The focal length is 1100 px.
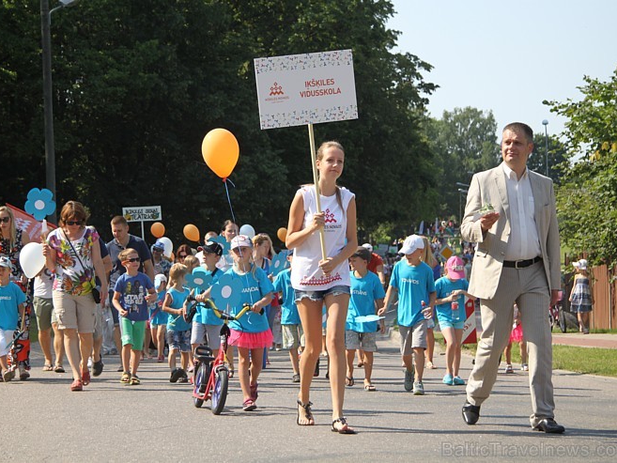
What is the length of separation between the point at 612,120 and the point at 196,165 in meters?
16.5

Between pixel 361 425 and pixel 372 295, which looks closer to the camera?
pixel 361 425

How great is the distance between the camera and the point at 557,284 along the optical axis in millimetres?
7790

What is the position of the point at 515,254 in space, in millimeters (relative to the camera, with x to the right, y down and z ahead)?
(1465, 166, 7817)

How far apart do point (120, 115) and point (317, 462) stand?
107 ft

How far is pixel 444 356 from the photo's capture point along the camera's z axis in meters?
17.7

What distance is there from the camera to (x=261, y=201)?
3615 centimetres

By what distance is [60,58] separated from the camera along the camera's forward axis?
3251 cm

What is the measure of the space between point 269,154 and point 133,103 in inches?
188

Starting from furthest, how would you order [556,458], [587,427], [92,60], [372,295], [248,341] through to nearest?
[92,60], [372,295], [248,341], [587,427], [556,458]

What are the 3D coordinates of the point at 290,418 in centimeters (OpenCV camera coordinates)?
(-14, 150, 886)

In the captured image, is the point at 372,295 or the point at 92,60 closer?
the point at 372,295

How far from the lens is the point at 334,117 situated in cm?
857

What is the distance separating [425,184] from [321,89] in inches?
1683

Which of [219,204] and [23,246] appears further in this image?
[219,204]

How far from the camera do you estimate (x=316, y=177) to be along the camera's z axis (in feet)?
25.9

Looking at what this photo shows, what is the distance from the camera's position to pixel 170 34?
119 feet

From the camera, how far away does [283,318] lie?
13624mm

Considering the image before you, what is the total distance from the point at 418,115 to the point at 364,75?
12348mm

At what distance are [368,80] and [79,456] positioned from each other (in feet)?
118

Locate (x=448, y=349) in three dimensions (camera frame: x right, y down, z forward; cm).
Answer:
(160, 135, 1260)

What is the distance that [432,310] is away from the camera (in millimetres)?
11863

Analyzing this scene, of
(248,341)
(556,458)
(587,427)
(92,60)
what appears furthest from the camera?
(92,60)
